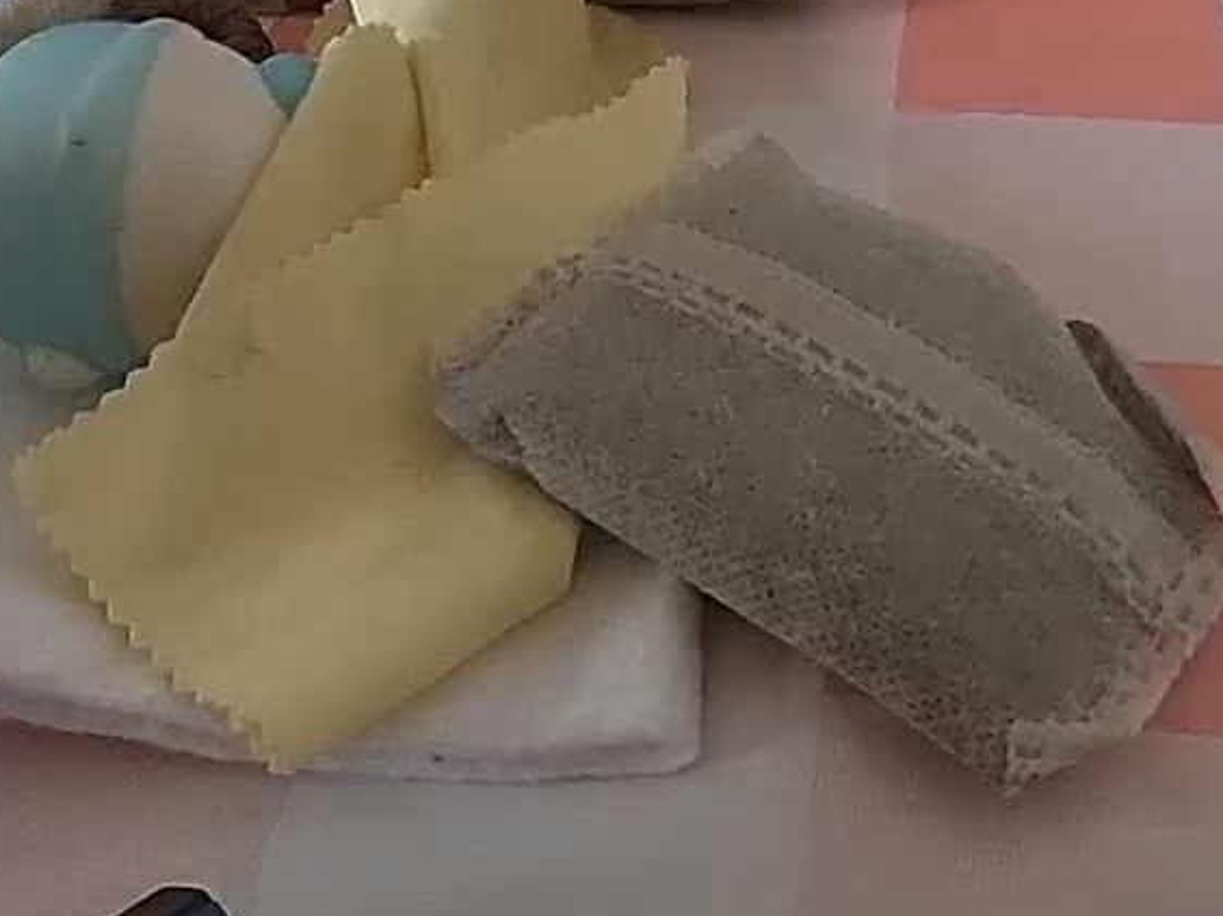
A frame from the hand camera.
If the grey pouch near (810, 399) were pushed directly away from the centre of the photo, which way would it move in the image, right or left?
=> right
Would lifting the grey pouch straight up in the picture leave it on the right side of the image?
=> yes
